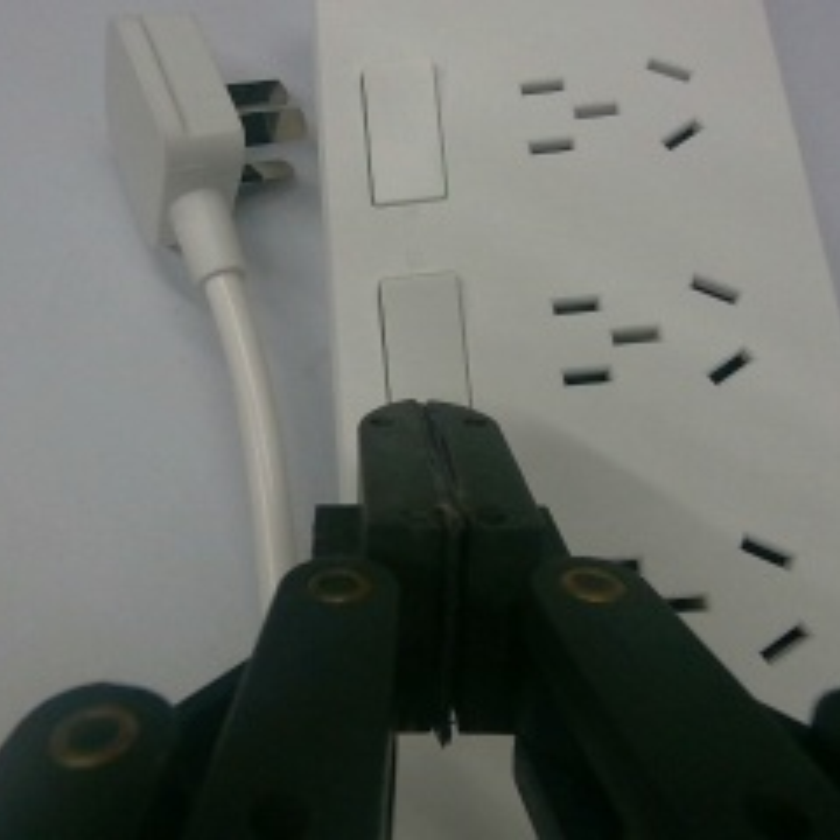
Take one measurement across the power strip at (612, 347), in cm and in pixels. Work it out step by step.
True size: about 8.6 cm
Edges: (336, 411), (834, 296)
Size in pixels = sqrt((834 - 336)^2 + (411 - 296)^2) = 511 px
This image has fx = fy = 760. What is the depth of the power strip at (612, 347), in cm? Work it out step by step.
Depth = focal length * true size / size in pixels = 760 * 8.6 / 511 = 12.8 cm
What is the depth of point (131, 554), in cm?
15.4
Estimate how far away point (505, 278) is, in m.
0.132
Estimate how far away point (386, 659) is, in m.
0.062
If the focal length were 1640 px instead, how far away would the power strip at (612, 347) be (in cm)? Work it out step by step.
Depth = focal length * true size / size in pixels = 1640 * 8.6 / 511 = 27.6 cm
